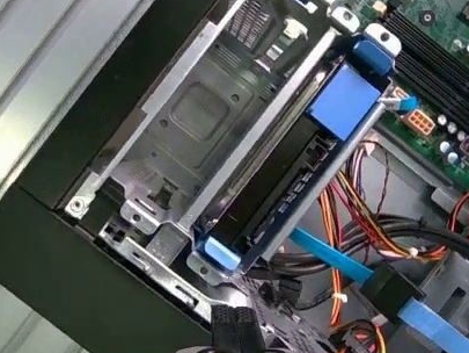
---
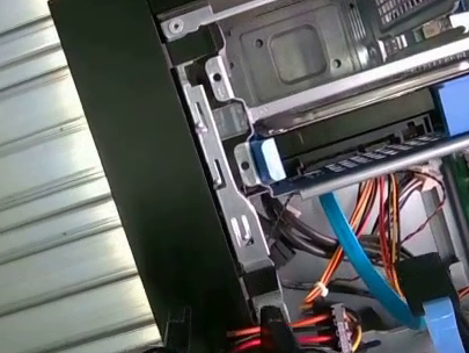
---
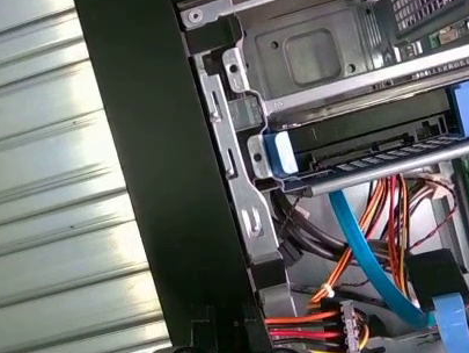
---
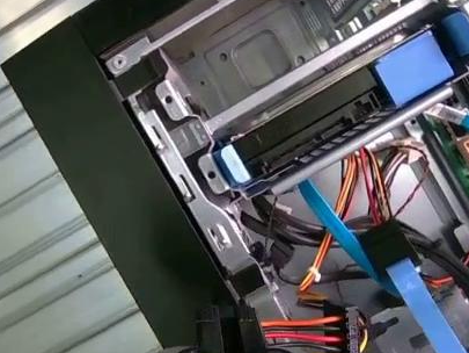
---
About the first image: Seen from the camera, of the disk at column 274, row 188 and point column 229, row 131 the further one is point column 229, row 131.
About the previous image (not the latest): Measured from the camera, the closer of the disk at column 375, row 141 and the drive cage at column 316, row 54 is the disk.
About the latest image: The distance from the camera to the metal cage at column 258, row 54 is 34.3 cm.
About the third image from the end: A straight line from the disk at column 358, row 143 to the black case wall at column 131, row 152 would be 9.1 cm long.
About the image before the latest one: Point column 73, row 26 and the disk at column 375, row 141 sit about 25.7 cm from each other.
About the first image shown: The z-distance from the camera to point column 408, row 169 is 35.8 cm.
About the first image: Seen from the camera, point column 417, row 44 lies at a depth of 33.5 cm.
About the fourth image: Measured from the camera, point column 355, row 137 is 20.4 cm away.
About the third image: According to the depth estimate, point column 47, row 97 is 34.4 cm from the camera.
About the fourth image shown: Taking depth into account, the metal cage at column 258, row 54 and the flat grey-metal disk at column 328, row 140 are 15.5 cm apart.
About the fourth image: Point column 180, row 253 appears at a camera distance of 18.3 cm.
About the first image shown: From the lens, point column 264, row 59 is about 32.8 cm away.
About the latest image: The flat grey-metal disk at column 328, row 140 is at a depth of 21.1 cm.
